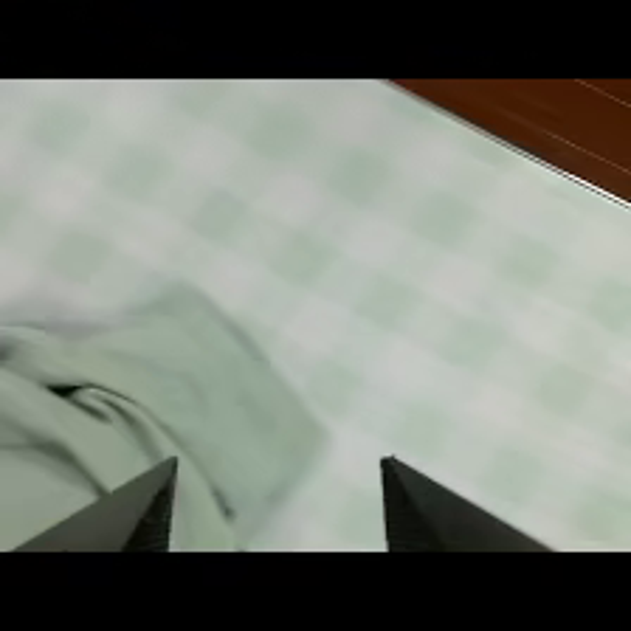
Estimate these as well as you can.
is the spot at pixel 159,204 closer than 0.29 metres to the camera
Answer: no
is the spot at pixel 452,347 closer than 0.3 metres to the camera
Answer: no
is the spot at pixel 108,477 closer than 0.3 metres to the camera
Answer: no
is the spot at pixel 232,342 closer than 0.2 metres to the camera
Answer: no
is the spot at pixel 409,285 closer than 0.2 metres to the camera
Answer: no
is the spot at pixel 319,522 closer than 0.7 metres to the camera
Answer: yes
